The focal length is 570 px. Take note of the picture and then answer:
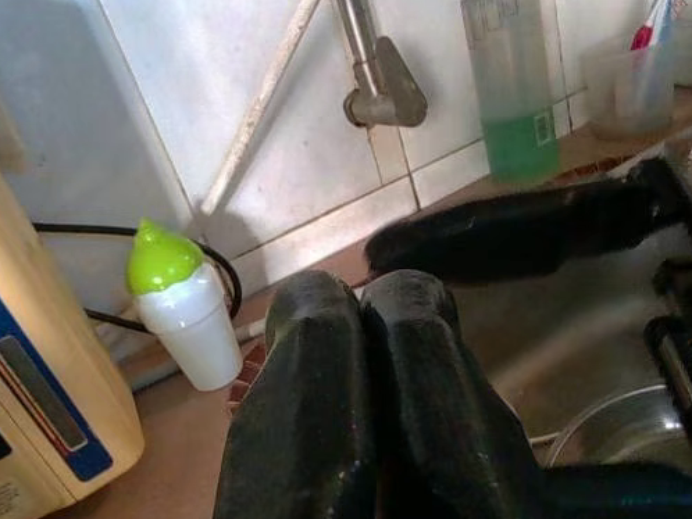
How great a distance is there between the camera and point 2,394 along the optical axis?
0.236m

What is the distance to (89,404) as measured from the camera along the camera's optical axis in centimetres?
26.0

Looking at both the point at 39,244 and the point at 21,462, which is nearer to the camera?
the point at 21,462

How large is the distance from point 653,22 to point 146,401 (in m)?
0.502

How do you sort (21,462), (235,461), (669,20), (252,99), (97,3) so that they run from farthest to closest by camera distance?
(669,20)
(252,99)
(97,3)
(21,462)
(235,461)

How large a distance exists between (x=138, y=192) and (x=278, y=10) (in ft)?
0.561

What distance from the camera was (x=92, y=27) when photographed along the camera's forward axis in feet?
1.193

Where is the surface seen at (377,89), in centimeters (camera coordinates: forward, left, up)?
(41.4, -2.3, 12.5)

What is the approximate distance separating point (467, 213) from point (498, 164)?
0.368 meters

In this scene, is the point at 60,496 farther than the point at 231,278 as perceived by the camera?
No

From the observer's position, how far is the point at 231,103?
416 millimetres

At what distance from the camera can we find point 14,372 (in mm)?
237

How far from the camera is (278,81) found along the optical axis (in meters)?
0.414

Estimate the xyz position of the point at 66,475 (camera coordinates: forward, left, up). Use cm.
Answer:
(26.0, 13.6, -10.5)

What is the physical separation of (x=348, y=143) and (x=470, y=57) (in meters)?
0.130

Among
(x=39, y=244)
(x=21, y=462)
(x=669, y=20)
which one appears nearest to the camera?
(x=21, y=462)

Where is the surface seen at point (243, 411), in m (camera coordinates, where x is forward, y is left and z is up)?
(0.068, 0.013, -0.019)

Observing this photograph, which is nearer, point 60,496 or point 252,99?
point 60,496

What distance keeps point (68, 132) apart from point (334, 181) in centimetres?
20.6

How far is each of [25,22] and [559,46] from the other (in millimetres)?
463

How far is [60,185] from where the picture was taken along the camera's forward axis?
0.372 metres

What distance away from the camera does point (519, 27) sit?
1.485 ft

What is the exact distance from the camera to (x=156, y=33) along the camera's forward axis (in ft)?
1.258
